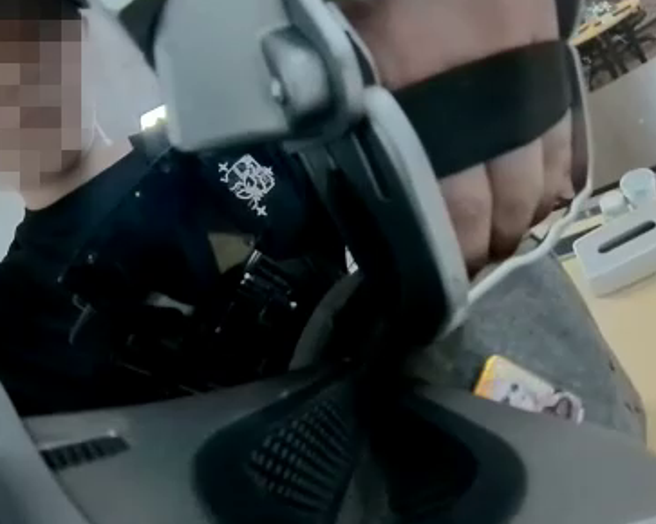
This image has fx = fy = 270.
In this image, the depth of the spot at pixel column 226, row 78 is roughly 5 centimeters.
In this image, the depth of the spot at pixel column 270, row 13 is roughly 4 centimeters.
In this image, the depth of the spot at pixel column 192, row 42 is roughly 5 centimeters.
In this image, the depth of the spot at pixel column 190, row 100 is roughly 6 centimeters.
